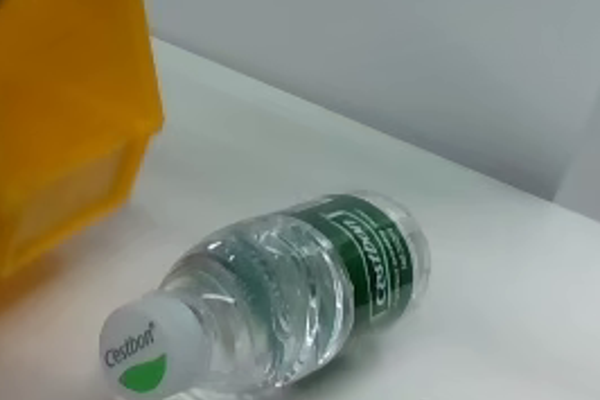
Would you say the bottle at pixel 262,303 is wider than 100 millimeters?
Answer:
No
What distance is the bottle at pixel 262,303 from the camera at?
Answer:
Approximately 46.2 centimeters
